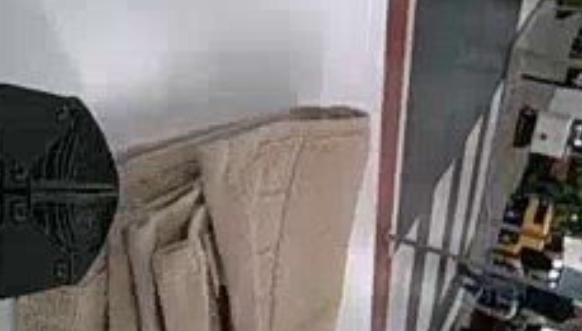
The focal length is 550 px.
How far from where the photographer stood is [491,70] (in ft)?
17.950

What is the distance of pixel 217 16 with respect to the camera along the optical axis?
0.876ft

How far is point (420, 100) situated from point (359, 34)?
3.278 m

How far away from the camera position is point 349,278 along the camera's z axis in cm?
52.1

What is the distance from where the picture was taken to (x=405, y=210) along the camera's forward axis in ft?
12.726

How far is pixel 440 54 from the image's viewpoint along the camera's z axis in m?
3.696

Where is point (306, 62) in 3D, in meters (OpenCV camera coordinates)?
(0.010, -0.064, 0.350)

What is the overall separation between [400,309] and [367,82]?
14.173 feet

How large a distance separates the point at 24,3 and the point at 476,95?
5.270 m

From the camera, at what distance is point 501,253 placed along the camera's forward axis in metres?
8.755

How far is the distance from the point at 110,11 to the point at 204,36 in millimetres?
56

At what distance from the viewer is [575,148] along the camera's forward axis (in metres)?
10.350

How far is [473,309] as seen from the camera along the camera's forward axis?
9.123 metres

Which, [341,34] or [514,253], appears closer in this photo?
[341,34]

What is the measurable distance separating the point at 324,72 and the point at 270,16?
7.8cm

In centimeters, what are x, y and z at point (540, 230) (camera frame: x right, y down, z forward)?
(399.8, 104.3, 870.6)

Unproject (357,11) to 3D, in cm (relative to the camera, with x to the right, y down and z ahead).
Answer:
(4.6, -10.7, 38.8)

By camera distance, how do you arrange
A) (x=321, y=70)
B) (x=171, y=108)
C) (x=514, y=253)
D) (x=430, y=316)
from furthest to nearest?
(x=514, y=253)
(x=430, y=316)
(x=321, y=70)
(x=171, y=108)

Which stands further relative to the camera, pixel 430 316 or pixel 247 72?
pixel 430 316

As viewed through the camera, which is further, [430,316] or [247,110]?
[430,316]

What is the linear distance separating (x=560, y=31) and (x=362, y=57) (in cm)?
936.0

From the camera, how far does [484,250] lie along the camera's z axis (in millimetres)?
8099

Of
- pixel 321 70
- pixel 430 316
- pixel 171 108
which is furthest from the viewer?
pixel 430 316
